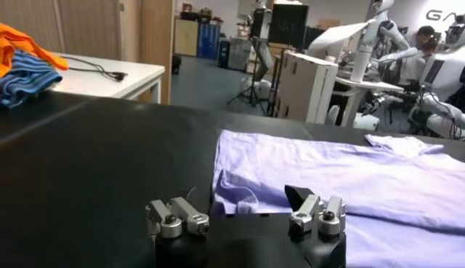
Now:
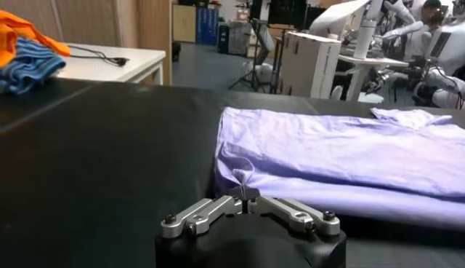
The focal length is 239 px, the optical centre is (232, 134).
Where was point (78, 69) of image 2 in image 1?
[75, 83]
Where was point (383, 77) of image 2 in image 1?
[379, 99]
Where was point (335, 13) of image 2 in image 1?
[333, 35]
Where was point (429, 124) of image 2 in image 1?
[422, 153]
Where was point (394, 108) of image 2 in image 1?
[388, 135]
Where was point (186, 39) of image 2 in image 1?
[187, 53]
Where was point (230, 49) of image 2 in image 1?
[230, 64]
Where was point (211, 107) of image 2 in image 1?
[208, 129]
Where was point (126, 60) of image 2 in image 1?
[125, 74]
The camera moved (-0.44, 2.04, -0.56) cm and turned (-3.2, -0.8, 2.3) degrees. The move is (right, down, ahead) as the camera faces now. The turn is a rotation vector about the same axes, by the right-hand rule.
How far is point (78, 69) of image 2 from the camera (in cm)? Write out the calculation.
Match in image 1: (75, 83)
Lens distortion: small
Corrected for the turn = (75, 83) rotated by (3.2, 0.8, -2.3) degrees = (76, 76)
Shift in y = 76 - 69 = 7 px, too small to triangulate
Depth: about 70.9 cm
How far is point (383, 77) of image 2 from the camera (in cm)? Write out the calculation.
Match in image 1: (379, 99)
Lens distortion: small
Corrected for the turn = (379, 99) rotated by (3.2, 0.8, -2.3) degrees = (383, 79)
Shift in y = 79 - 77 = 2 px, too small to triangulate
Depth: about 201.1 cm
